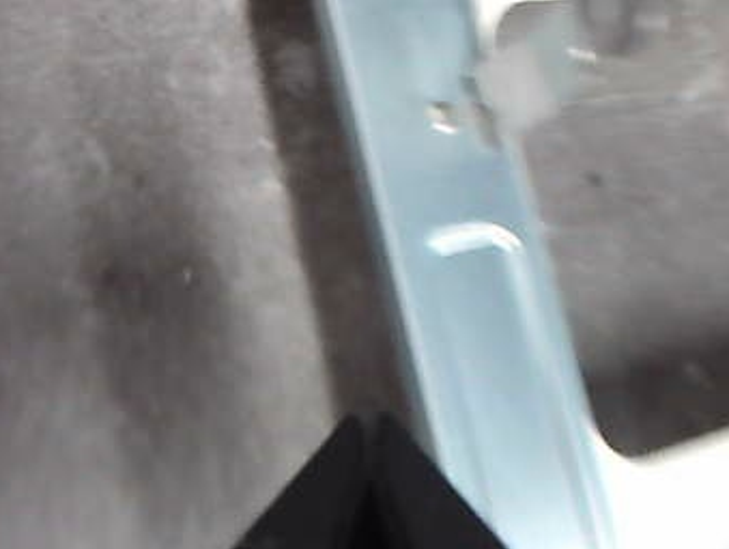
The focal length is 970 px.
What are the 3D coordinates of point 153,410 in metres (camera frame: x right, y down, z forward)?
(-0.038, 0.024, 0.179)

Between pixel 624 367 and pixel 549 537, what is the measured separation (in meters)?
0.076

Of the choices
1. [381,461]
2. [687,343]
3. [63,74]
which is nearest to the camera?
[381,461]

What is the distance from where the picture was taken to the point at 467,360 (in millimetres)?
161

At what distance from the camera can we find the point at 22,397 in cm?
16.9

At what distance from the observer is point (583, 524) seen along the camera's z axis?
16.5 cm

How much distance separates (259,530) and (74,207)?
10.2cm

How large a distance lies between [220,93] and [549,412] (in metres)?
0.090

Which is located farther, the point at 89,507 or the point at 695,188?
the point at 695,188

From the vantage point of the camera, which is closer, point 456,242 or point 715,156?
point 456,242

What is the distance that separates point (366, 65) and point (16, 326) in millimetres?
76

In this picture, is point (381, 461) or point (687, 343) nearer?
point (381, 461)

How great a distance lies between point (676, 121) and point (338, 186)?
10.2 cm

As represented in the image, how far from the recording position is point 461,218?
16.7cm

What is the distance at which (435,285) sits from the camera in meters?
0.161

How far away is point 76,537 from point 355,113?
3.36 inches

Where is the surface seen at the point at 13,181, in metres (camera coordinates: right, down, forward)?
(-0.063, -0.017, 0.176)

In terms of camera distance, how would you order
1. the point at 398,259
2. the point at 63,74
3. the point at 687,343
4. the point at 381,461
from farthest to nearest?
the point at 687,343 > the point at 63,74 > the point at 398,259 > the point at 381,461

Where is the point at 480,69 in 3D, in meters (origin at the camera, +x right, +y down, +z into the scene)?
(0.021, -0.037, 0.173)

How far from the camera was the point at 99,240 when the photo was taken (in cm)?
18.0

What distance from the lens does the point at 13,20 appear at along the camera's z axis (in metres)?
0.181

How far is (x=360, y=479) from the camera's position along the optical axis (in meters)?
0.105

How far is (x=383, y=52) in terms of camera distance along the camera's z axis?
167 millimetres
